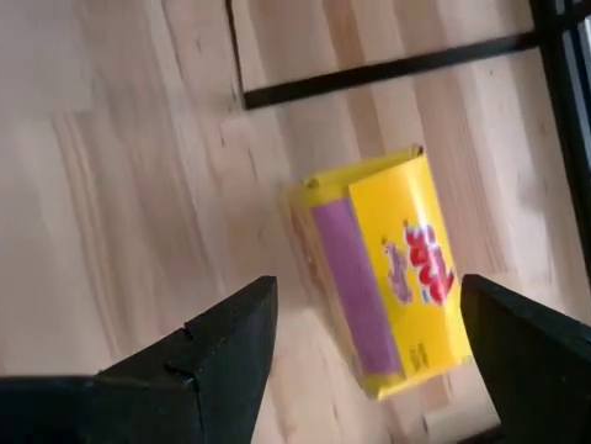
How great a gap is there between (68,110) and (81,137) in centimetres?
1.6

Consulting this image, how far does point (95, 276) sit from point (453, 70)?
24.7cm

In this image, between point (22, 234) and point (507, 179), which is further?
point (507, 179)

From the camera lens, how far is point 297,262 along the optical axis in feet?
0.79

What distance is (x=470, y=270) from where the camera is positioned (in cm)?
25.3

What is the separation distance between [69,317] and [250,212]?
0.11 meters

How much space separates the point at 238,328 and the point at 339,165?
0.18 metres

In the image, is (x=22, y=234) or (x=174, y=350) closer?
(x=174, y=350)

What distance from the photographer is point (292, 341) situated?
0.795 feet

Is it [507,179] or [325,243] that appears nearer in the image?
[325,243]

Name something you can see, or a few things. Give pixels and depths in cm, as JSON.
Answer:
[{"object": "yellow box", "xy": [390, 284], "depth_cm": 11.5}]

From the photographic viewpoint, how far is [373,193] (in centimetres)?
11.4

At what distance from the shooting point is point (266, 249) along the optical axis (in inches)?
9.42

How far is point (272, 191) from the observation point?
0.783 ft

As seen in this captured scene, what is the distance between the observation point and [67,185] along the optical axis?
22.8 centimetres

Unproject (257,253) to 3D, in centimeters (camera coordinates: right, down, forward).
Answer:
(-2.1, 1.8, 23.9)

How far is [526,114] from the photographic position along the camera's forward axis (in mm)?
254

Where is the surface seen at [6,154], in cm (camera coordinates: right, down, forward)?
(-15.1, -3.5, 22.4)
